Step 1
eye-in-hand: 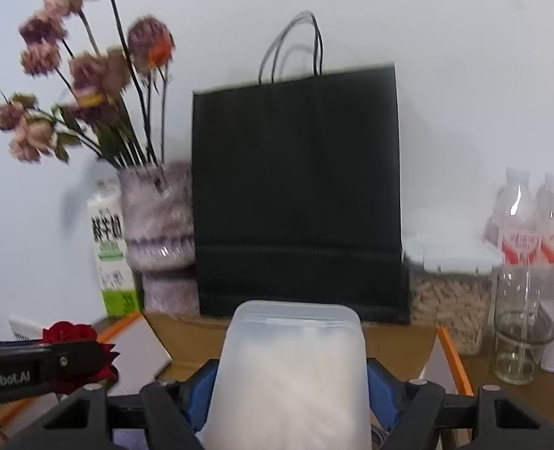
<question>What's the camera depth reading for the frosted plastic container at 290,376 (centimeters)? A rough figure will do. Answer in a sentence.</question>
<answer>The camera is separated from the frosted plastic container at 290,376 by 11 centimeters.</answer>
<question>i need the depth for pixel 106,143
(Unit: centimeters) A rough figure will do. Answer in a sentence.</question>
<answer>The picture puts pixel 106,143 at a depth of 45 centimeters.</answer>
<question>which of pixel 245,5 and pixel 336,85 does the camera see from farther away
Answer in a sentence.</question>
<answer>Ranking pixel 245,5 and pixel 336,85 by depth, the farther comes out as pixel 245,5.</answer>
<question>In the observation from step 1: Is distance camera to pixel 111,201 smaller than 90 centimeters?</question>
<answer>Yes</answer>
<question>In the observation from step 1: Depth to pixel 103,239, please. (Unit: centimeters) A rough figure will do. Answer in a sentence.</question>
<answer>The range from the camera to pixel 103,239 is 52 centimeters.</answer>
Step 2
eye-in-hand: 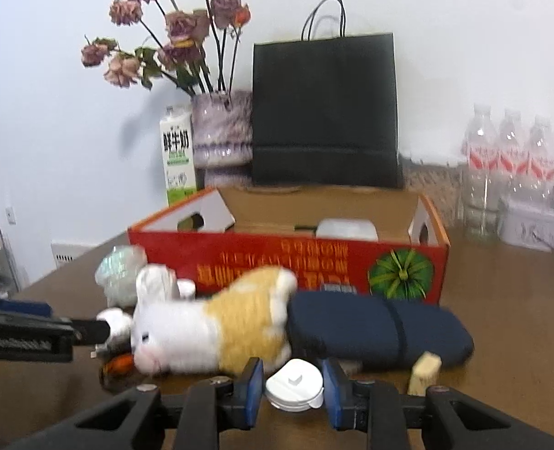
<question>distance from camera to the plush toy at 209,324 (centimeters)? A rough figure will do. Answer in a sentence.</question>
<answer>The range from the camera to the plush toy at 209,324 is 21 centimeters.</answer>
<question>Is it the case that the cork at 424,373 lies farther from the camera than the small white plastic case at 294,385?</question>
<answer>Yes</answer>
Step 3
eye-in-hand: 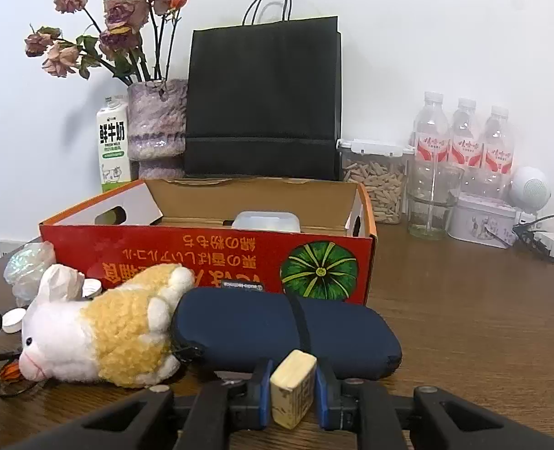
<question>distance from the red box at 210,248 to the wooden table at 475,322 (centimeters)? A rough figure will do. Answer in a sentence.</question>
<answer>In the real scene, the red box at 210,248 and the wooden table at 475,322 are separated by 24 centimeters, point to point.</answer>
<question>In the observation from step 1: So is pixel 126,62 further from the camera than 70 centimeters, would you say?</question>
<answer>No</answer>
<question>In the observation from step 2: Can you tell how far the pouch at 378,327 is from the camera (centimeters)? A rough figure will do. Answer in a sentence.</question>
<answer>The z-distance from the camera to the pouch at 378,327 is 21 centimeters.</answer>
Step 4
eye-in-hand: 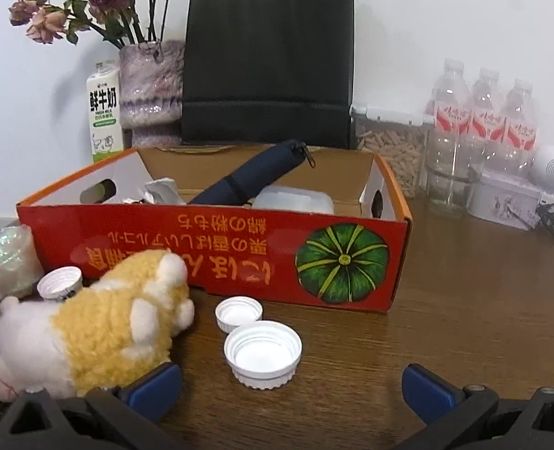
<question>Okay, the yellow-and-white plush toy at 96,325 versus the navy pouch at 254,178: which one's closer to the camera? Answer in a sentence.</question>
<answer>Between the yellow-and-white plush toy at 96,325 and the navy pouch at 254,178, the one that comes first in depth is the yellow-and-white plush toy.</answer>
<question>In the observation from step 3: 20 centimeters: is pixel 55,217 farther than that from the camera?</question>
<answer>Yes</answer>
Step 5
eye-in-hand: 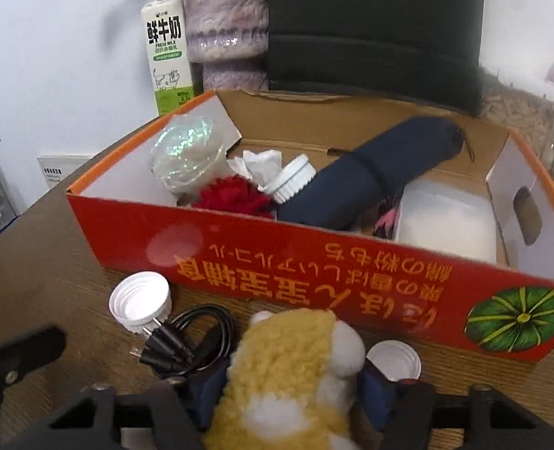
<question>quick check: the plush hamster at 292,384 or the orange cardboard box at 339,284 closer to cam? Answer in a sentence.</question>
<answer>The nearer to the camera, of the plush hamster at 292,384 and the orange cardboard box at 339,284, is the plush hamster.</answer>
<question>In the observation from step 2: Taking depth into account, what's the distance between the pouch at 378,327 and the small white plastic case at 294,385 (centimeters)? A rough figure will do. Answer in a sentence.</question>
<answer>Measured point to point, the pouch at 378,327 and the small white plastic case at 294,385 are 11 centimeters apart.</answer>
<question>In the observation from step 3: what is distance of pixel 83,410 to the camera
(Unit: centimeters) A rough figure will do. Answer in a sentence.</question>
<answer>The camera is separated from pixel 83,410 by 16 centimeters.</answer>
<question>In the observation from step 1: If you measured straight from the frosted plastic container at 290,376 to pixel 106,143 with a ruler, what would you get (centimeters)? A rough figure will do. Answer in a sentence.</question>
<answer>Between the frosted plastic container at 290,376 and pixel 106,143, the distance is 46 centimeters.</answer>
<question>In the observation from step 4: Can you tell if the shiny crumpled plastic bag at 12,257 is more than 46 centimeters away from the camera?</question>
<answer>No</answer>
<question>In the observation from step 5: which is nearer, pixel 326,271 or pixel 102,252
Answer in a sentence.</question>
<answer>Depth-wise, of pixel 326,271 and pixel 102,252, the nearer is pixel 326,271.</answer>
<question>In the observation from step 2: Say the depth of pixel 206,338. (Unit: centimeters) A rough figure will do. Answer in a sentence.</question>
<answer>The picture puts pixel 206,338 at a depth of 21 centimeters.</answer>
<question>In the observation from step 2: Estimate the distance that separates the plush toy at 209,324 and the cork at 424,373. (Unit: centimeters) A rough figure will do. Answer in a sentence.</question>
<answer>In the real scene, the plush toy at 209,324 and the cork at 424,373 are separated by 14 centimeters, point to point.</answer>
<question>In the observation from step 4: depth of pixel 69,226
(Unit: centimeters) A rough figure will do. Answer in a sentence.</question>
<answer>Judging by eye, pixel 69,226 is 24 centimeters from the camera.</answer>
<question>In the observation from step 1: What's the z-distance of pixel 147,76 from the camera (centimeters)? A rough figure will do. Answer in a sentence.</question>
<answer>Judging by eye, pixel 147,76 is 38 centimeters from the camera.</answer>
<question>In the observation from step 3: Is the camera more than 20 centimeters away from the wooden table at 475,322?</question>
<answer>Yes</answer>
